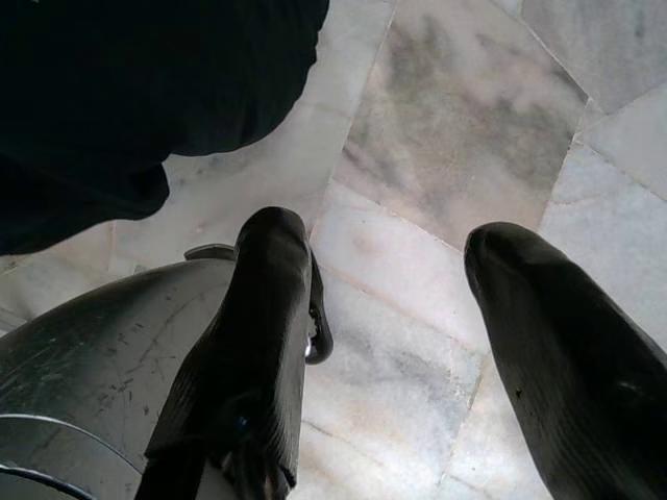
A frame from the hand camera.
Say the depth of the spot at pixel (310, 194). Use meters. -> 0.626
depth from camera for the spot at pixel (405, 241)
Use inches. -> 24.4
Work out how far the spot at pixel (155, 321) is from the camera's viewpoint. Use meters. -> 0.143
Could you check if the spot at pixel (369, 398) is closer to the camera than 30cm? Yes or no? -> No.
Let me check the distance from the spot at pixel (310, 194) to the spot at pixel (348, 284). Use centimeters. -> 14.6
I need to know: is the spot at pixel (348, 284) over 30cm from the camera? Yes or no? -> Yes.
